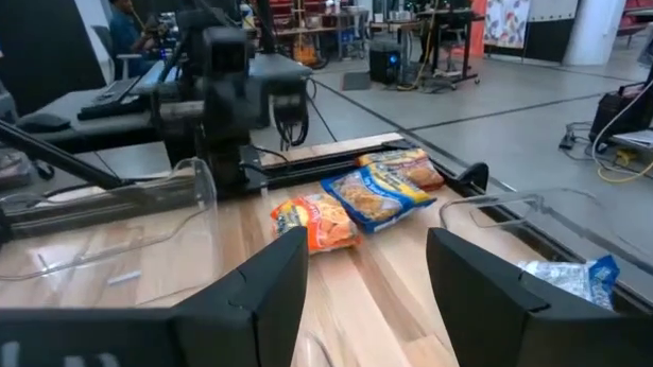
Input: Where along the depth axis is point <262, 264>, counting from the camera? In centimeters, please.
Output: 7.7 centimeters
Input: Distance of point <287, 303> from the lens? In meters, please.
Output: 0.079 meters
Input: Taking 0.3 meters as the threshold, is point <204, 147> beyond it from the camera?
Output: yes
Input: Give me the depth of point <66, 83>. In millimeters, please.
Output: 3241 millimeters
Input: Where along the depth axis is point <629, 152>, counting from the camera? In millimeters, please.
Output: 2559 millimeters
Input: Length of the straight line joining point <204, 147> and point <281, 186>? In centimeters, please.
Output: 15.8 centimeters
